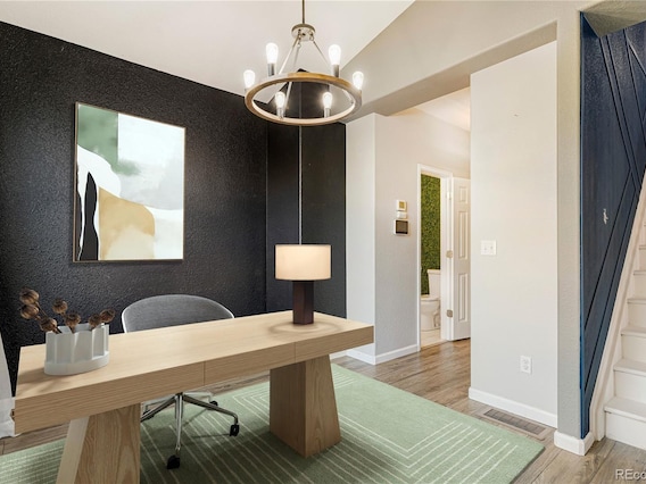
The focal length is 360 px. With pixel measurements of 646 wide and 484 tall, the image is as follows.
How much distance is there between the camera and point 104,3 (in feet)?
8.03

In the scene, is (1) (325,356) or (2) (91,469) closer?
(2) (91,469)

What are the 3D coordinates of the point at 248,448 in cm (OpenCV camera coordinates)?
(-42, 116, 202)

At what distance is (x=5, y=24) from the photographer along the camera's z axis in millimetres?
2409

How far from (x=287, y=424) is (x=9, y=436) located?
1.76 metres

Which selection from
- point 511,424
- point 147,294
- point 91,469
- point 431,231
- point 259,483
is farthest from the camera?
point 431,231

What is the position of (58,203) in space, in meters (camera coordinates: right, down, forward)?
(-1.89, -0.27, 2.57)

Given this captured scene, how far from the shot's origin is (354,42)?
326cm

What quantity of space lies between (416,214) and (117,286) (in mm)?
2947

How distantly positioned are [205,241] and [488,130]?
2527 millimetres

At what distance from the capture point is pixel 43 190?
8.26 ft

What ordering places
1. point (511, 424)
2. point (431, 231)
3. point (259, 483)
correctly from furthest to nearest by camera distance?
1. point (431, 231)
2. point (511, 424)
3. point (259, 483)

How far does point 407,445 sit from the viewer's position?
2.04 metres

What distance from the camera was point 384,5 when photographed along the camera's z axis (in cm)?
295

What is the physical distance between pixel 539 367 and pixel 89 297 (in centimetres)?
323

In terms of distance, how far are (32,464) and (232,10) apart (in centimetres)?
318

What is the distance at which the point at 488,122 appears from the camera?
8.64ft

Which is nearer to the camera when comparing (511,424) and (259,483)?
(259,483)

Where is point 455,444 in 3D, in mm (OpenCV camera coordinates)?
(765, 1172, 2059)

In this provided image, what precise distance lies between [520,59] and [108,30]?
2.94m

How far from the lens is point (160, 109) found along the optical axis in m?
3.03

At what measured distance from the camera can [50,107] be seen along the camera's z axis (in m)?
2.55

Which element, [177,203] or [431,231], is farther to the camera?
[431,231]
